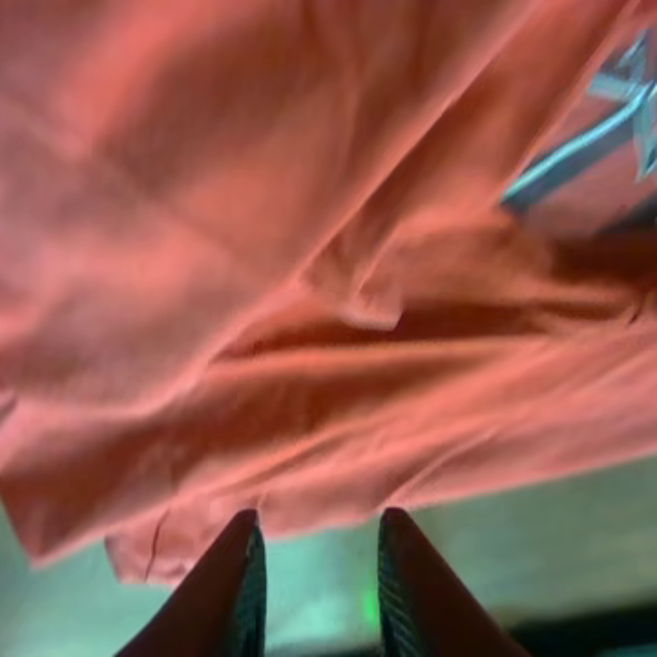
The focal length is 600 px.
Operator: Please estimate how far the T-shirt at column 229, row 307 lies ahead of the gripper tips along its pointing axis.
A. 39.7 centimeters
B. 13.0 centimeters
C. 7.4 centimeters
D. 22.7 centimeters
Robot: C. 7.4 centimeters
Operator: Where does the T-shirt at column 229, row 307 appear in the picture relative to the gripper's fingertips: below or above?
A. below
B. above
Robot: B. above
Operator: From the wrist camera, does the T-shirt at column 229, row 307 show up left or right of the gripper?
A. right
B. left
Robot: B. left
